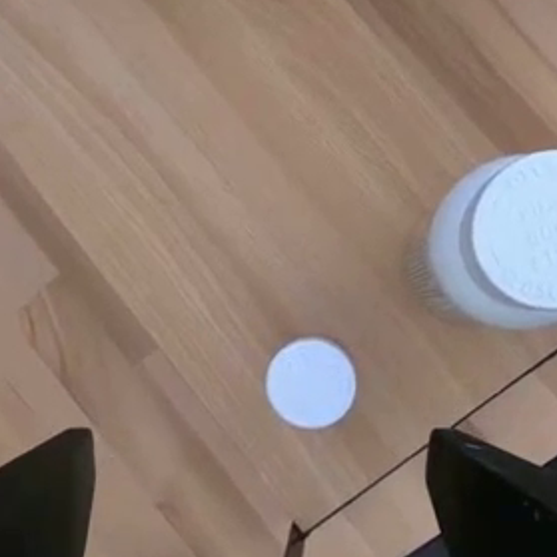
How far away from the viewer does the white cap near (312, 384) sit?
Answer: 27.5 cm.
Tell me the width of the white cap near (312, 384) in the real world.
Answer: 3.7 cm.
